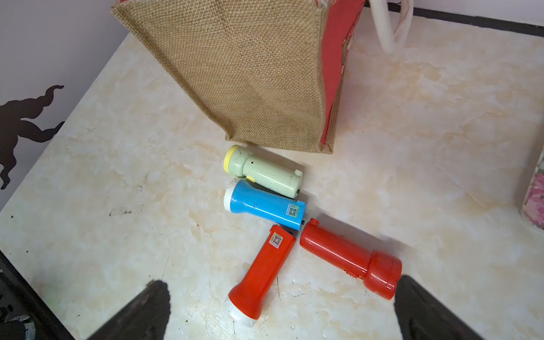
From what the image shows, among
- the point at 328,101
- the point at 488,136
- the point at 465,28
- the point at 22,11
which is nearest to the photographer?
the point at 328,101

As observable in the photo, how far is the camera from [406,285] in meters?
0.09

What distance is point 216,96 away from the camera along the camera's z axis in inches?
11.91

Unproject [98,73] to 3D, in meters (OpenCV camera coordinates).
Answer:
(-0.457, -0.239, 0.624)

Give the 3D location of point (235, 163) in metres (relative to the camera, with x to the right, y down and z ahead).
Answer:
(-0.055, -0.010, 0.355)

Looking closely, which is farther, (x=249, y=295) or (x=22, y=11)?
(x=22, y=11)

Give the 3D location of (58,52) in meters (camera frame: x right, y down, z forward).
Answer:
(-0.489, -0.252, 0.543)

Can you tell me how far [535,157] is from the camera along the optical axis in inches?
11.37

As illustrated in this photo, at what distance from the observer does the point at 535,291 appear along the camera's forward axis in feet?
0.84

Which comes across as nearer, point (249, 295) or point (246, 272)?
point (249, 295)

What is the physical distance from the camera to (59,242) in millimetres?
452

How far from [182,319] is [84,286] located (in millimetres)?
195

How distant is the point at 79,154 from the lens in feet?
1.66

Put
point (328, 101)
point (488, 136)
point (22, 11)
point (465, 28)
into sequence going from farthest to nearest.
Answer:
1. point (22, 11)
2. point (465, 28)
3. point (488, 136)
4. point (328, 101)

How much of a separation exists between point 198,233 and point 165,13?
11.37 inches

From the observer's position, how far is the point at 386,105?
36.0 centimetres

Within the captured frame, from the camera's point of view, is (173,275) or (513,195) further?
(173,275)

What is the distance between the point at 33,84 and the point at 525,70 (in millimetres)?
929

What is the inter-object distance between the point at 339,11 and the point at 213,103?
20.0 centimetres

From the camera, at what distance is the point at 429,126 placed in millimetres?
334

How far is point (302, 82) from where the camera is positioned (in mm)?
234

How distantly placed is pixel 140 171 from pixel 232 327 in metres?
0.30

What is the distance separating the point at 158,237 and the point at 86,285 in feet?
0.48
